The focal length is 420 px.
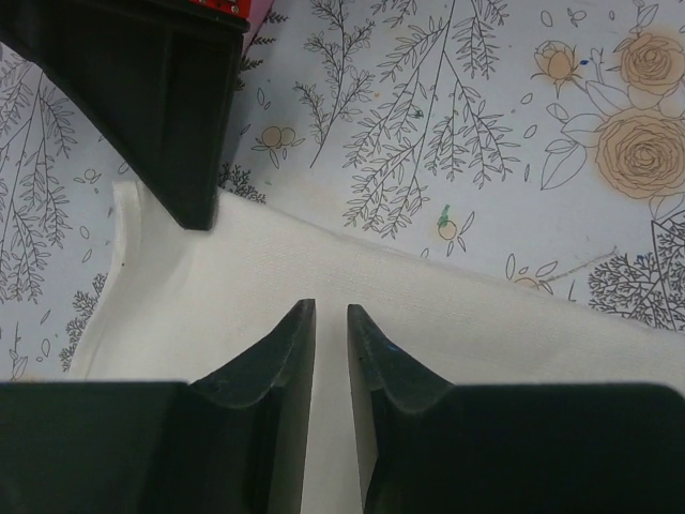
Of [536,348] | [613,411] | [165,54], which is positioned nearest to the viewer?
[613,411]

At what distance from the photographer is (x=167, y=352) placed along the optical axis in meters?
0.197

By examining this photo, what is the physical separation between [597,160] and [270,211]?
14.5cm

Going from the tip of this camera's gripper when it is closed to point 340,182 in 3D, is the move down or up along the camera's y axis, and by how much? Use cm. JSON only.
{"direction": "up", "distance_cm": 5.4}

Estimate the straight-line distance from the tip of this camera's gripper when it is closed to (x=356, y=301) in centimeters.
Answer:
3.5

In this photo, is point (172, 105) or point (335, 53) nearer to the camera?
point (172, 105)

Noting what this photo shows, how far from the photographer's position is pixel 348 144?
19.6cm

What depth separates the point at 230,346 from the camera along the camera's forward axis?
0.190 m

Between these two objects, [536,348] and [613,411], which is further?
[536,348]

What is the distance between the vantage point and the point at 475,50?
0.633 feet

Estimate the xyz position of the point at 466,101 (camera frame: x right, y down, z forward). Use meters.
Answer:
(0.060, -0.073, 0.191)

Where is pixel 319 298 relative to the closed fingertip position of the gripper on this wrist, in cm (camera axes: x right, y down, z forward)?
(-0.5, -0.2, 3.5)

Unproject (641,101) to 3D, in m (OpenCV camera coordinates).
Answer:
(0.133, -0.069, 0.180)

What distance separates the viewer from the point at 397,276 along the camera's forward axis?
0.595 ft

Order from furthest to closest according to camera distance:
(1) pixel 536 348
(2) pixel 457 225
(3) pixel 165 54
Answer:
(2) pixel 457 225 > (1) pixel 536 348 > (3) pixel 165 54

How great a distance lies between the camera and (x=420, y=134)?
192 mm

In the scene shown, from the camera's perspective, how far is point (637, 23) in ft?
0.604

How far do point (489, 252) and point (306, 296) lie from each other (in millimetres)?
81

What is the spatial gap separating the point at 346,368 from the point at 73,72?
148 mm

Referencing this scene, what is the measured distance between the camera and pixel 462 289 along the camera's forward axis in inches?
6.90

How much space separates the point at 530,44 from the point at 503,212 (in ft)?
0.262

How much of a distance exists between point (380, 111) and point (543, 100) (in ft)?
0.238

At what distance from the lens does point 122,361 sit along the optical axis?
19.9cm

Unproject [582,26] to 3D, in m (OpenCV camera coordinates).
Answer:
(0.112, -0.106, 0.187)

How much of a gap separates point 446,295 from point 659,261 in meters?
0.088

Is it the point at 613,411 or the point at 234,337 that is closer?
the point at 613,411

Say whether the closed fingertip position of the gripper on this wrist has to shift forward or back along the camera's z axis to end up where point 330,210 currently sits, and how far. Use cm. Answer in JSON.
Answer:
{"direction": "forward", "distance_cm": 4.4}
